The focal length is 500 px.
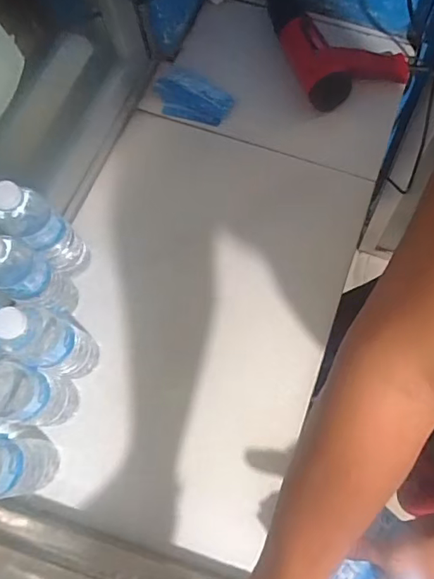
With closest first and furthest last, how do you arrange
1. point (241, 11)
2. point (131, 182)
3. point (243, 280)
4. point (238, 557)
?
point (238, 557), point (243, 280), point (131, 182), point (241, 11)

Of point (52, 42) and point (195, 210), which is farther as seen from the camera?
point (52, 42)

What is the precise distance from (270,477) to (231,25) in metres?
0.78

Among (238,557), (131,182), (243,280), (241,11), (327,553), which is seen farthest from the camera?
(241,11)

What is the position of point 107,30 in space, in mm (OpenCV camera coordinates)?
(-163, -402, 770)

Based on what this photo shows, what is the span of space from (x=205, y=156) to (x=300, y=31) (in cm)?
25.0

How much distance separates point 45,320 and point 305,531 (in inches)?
14.53

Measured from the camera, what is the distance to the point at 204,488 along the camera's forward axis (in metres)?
0.67

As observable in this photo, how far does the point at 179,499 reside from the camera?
0.67m

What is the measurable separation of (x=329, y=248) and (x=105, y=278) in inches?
13.21

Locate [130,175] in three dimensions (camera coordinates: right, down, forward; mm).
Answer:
(-134, -188, 823)

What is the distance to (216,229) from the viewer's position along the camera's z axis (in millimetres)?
780

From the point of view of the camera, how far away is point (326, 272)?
737 millimetres

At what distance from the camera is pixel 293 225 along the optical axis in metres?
0.78

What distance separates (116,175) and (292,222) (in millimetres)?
293

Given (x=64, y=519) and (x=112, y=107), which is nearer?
(x=64, y=519)

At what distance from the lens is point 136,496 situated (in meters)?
0.67

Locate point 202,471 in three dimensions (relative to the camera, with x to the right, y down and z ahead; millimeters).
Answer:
(-12, 228, 673)

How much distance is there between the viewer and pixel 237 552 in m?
0.64

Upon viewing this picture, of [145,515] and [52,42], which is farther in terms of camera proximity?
[52,42]

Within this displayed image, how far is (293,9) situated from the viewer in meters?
0.88

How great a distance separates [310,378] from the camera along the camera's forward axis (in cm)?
68.7

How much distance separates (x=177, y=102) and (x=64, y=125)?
0.19m
